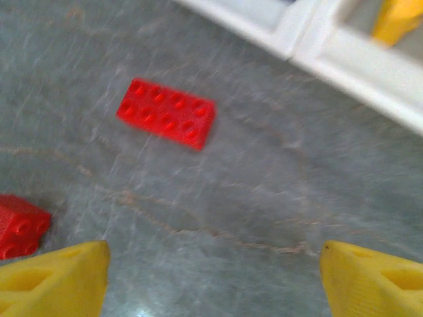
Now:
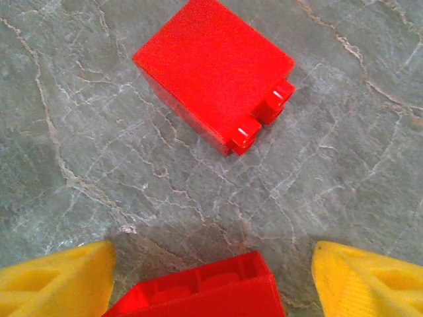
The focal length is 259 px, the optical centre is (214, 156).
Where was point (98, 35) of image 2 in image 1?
out of view
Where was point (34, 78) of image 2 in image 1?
out of view
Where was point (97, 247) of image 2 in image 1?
on the gripper
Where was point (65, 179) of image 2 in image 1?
out of view
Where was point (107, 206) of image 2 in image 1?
out of view
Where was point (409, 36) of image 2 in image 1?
[112, 153]
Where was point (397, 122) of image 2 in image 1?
[113, 204]
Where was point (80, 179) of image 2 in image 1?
out of view
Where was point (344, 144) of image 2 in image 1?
[88, 226]
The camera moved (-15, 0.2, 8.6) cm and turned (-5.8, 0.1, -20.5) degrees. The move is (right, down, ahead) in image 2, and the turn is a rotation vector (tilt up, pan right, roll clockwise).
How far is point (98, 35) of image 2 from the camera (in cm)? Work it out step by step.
In image 1: out of view, so can't triangulate
Depth by eye ~ 11.5 cm
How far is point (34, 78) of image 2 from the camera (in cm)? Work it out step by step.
In image 1: out of view, so can't triangulate
Depth by eye ~ 11.4 cm
